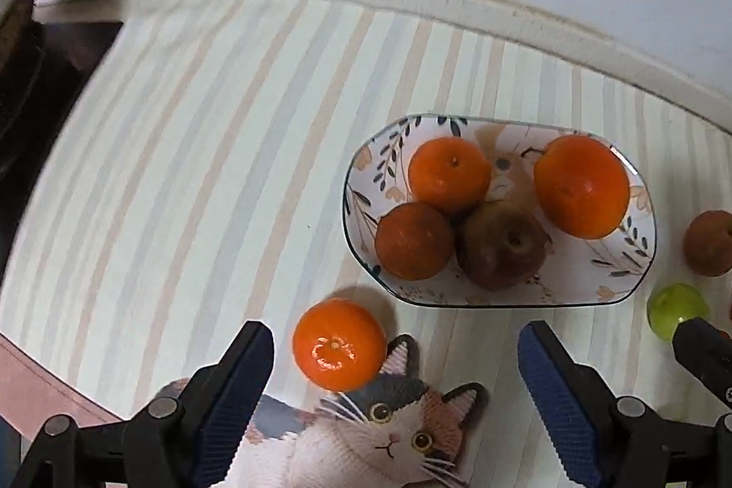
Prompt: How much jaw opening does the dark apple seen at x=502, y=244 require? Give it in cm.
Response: Roughly 6.3 cm.

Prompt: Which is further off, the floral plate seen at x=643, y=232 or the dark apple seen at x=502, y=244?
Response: The floral plate, I'd say.

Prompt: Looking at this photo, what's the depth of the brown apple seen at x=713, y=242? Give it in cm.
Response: It's about 29.0 cm away.

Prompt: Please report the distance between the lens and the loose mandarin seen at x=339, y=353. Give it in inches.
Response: It's 9.6 in away.

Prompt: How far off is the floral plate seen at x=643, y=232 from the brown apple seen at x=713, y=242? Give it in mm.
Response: I get 80 mm.

